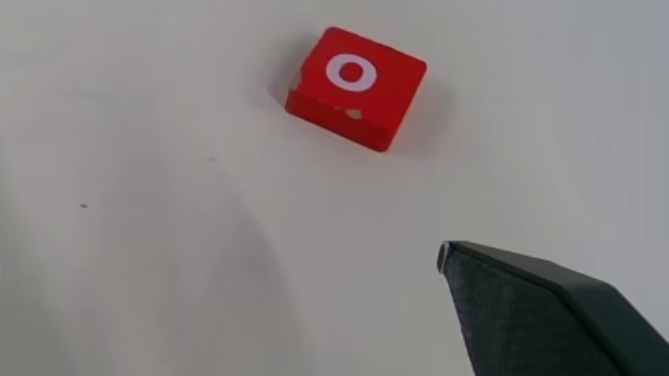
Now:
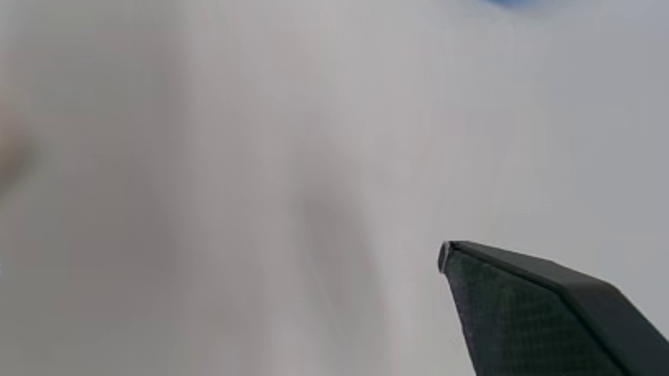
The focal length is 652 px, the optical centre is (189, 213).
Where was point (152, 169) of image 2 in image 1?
out of view
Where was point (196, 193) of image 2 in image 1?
out of view
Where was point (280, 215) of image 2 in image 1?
[0, 147]
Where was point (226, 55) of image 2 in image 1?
out of view
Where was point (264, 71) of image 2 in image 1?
out of view
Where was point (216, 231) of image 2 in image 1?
out of view
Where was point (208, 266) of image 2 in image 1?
out of view
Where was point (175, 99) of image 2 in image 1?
out of view
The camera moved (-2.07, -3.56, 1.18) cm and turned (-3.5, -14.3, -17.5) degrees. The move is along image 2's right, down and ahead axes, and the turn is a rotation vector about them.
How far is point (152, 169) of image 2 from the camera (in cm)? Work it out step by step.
In image 1: out of view, so can't triangulate
Depth by eye ≈ 16.9 cm
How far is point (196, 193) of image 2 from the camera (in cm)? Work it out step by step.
In image 1: out of view, so can't triangulate
Depth by eye ≈ 16.6 cm
